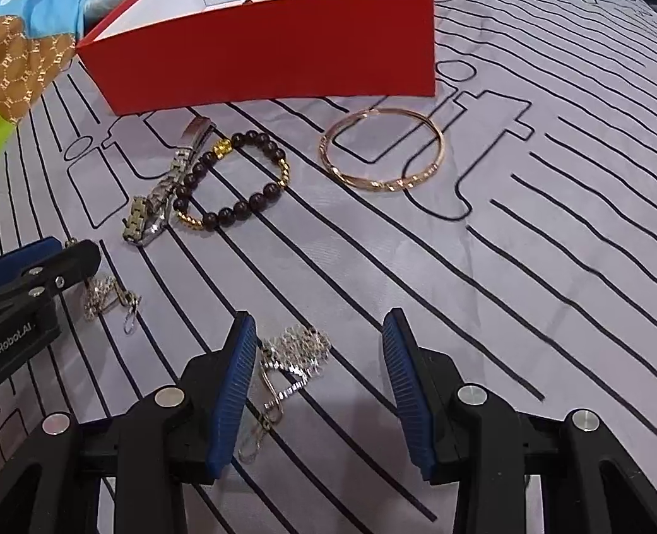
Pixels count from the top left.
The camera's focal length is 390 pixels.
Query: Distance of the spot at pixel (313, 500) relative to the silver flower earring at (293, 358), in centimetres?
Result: The distance is about 5.4 centimetres.
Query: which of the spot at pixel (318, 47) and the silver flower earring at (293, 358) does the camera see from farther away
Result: The spot at pixel (318, 47) is the more distant one.
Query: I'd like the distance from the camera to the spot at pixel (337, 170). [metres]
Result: Looks like 0.181 metres.
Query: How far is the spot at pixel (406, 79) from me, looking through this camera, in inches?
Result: Looks like 7.4 inches.
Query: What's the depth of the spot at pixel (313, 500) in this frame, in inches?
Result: Roughly 4.6 inches from the viewpoint.
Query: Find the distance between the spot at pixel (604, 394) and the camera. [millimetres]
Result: 113 millimetres or so.
